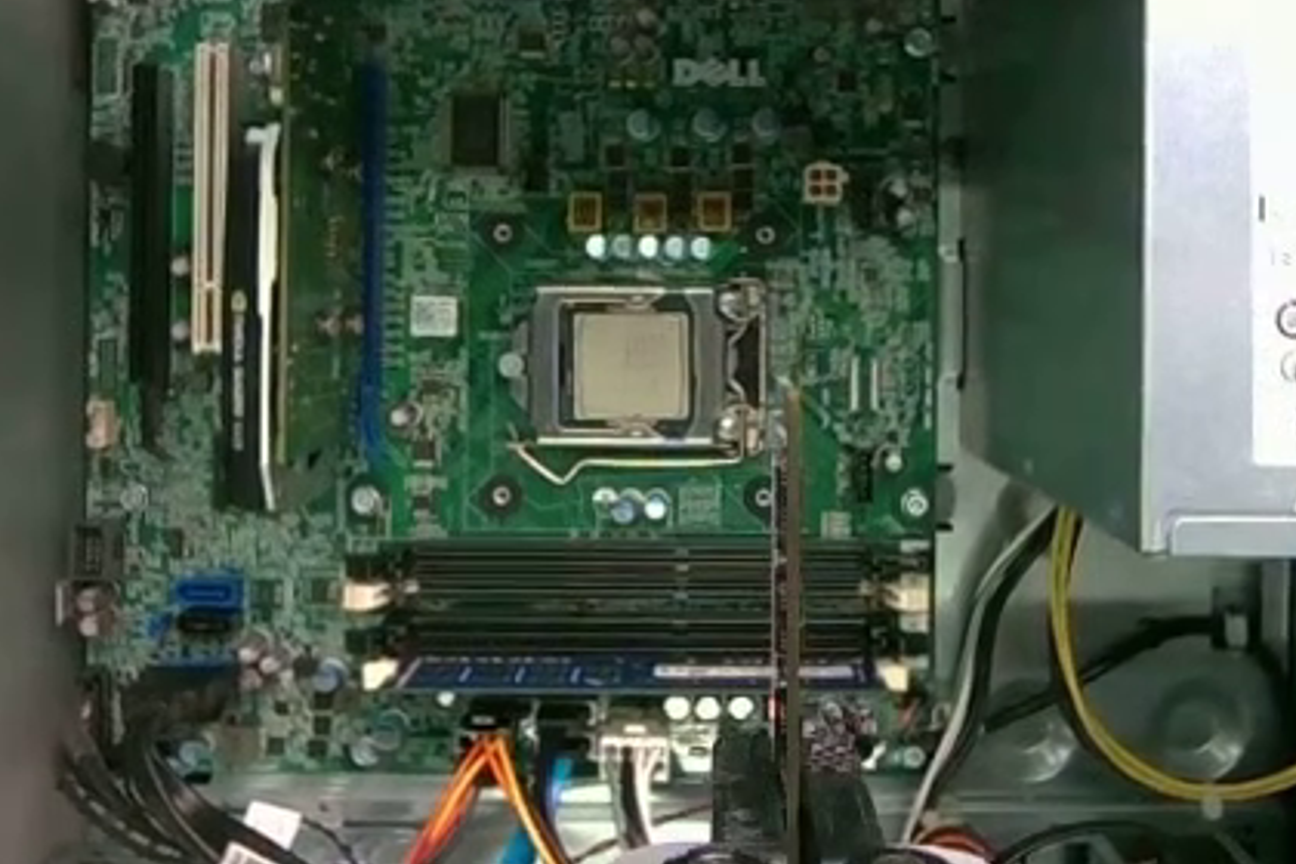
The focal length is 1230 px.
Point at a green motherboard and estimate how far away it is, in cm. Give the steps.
Position in the image: (504, 303)
Opposite edges: (89, 304), (935, 330)
Apparent size = sqrt((935 - 89)^2 + (330 - 304)^2) = 846 px
Actual size: about 24.1 cm
Depth = focal length * actual size / apparent size = 1230 * 24.1 / 846 = 35.0 cm
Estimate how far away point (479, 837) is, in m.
0.32
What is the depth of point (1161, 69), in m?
0.21
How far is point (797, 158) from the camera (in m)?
0.35
